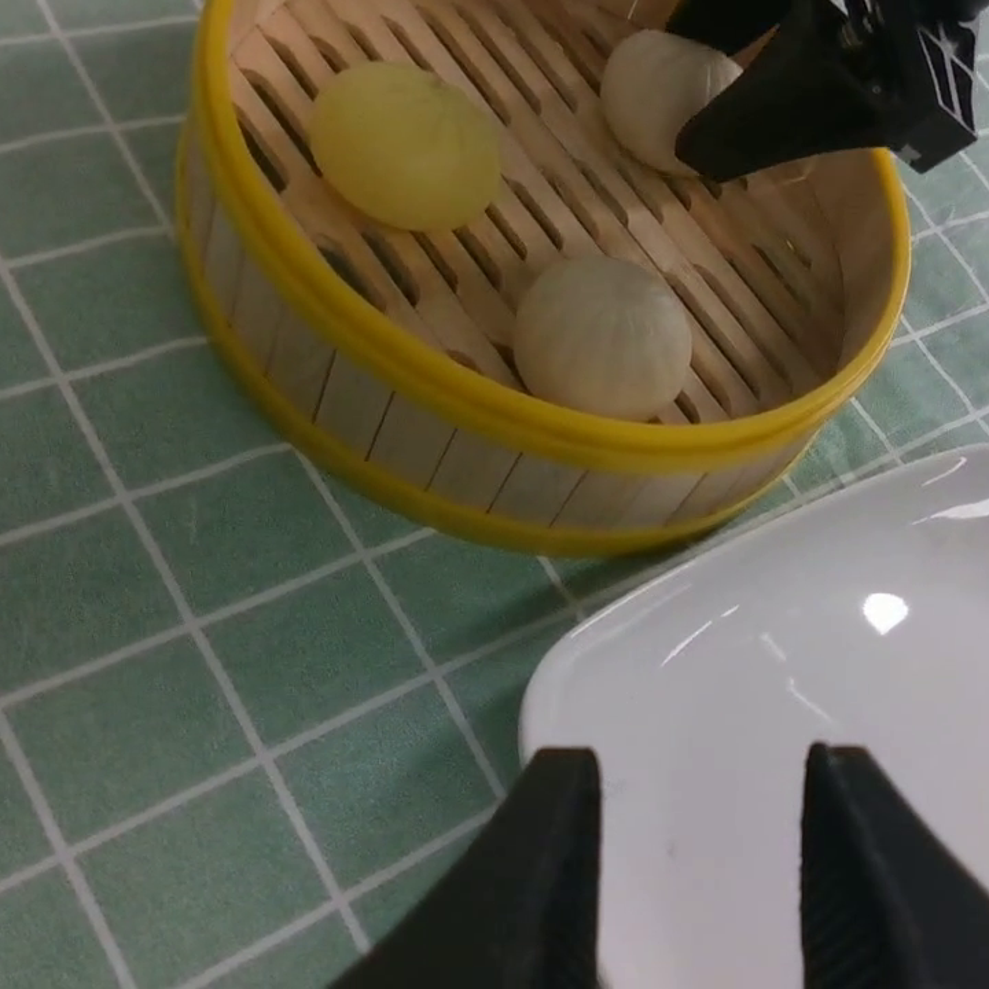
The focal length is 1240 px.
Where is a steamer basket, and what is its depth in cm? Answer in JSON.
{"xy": [357, 311], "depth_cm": 31.5}
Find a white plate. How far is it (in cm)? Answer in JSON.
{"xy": [926, 627], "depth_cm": 41.3}
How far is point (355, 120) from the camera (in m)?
0.35
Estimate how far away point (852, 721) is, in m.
0.38
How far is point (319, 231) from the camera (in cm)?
36.8
